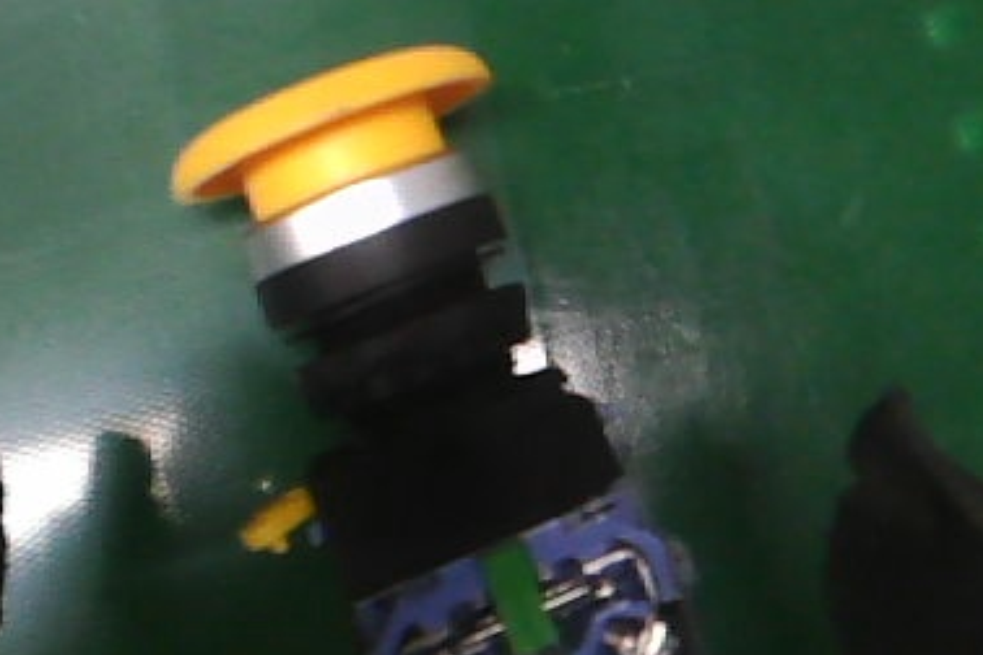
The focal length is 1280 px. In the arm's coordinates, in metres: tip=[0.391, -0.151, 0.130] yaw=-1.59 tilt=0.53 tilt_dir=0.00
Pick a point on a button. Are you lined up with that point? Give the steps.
Button: pixel (430, 497)
Going straight down, the gripper lands at: (427, 575)
Offset right in the image ≈ 0.001 m
Offset up in the image ≈ 0.008 m
Image right, in the arm's axes = (cos(yaw), sin(yaw)) = (cos(-1.59), sin(-1.59)) = (-0.019, -1.000)
Image up, in the arm's axes = (-sin(yaw), cos(yaw)) = (1.000, -0.019)
Move = offset right × image right + offset up × image up = 0.001 × (-0.019, -1.000) + 0.008 × (1.000, -0.019) = (0.008, -0.001) m
Target = tip + move = (0.391, -0.151) + (0.008, -0.001) = (0.399, -0.152) m
Distance to move = √(0.008² + (-0.001)²) = 0.008 m
Lined up (within 0.02 m)? 0.008 < 0.02, so yes
